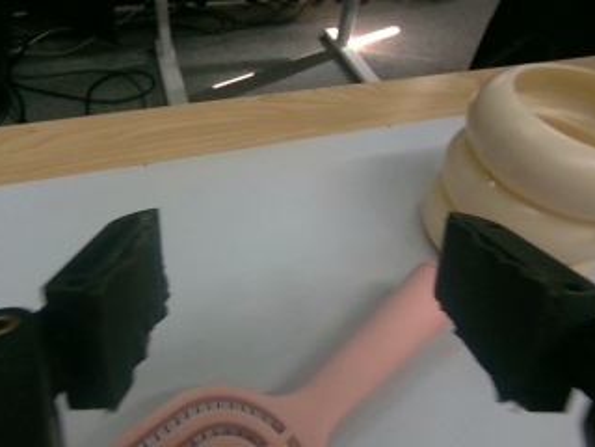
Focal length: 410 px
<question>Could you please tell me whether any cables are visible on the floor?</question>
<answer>Yes, there are dark cables on the floor at the upper left.</answer>
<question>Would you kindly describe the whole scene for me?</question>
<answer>A pink vented hairbrush lies on a pale tabletop with a wood-toned edge, and a glossy, cream-coloured object with rounded, ring-like tiers stands to the right. Two dark gripper fingers reach in from the left and right sides. Beyond the table, there are dark cables and metal legs on a grey floor.</answer>
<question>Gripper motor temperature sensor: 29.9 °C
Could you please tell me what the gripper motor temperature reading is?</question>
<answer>It is 29.9 °C.</answer>
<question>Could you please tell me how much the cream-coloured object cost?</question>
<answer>Sorry, the photo can't show that.</answer>
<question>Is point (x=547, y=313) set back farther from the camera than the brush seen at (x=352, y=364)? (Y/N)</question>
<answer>N</answer>
